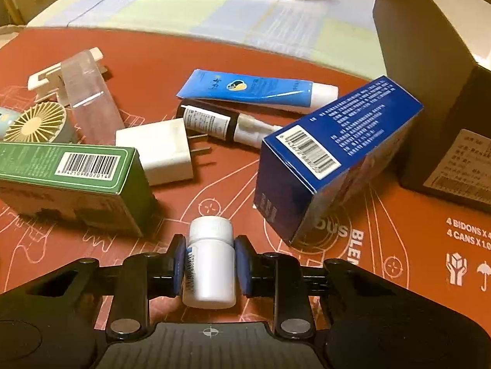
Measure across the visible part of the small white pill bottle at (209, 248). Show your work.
Physical size ≈ 4.3 cm
Edges: (209, 215), (209, 309)
Apparent size = 309 - 215 = 94 px
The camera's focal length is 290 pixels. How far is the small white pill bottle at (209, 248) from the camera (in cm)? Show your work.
Distance from the camera = focal length * physical size / apparent size = 290 * 4.3 / 94 = 13.3 cm
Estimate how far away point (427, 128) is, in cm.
15.3
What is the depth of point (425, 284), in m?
0.146
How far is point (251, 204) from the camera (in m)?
0.192
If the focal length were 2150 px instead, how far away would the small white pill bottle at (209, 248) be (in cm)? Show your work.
Distance from the camera = focal length * physical size / apparent size = 2150 * 4.3 / 94 = 98.4 cm
